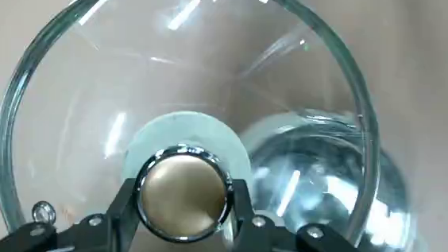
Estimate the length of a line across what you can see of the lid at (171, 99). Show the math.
True span ≈ 16.5 cm
Opposite edges: (6, 94), (372, 107)
Span in pixels = √((372 − 6)² + (107 − 94)²) = 366 px
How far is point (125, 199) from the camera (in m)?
0.124
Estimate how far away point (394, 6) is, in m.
0.508
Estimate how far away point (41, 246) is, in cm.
9.7
